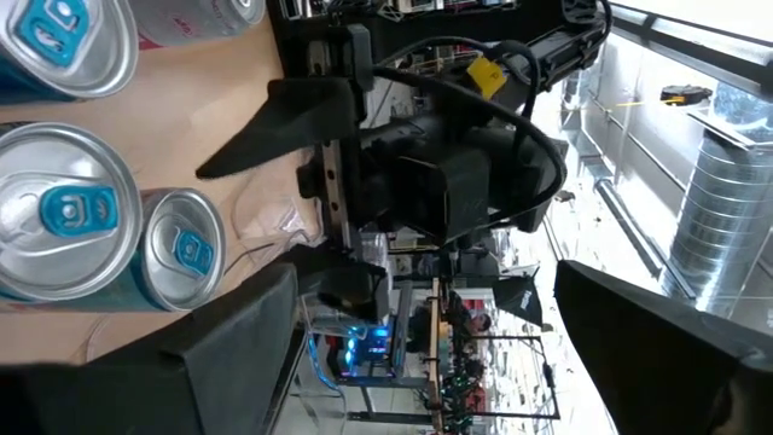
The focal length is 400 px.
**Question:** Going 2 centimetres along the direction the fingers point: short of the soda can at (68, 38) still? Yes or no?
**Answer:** yes

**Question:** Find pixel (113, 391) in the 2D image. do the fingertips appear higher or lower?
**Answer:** higher

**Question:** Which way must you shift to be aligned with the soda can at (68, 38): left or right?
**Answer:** left

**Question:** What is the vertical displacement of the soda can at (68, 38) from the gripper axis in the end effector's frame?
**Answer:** up: 6.5 centimetres

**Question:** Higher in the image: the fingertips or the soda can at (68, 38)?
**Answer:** the soda can at (68, 38)

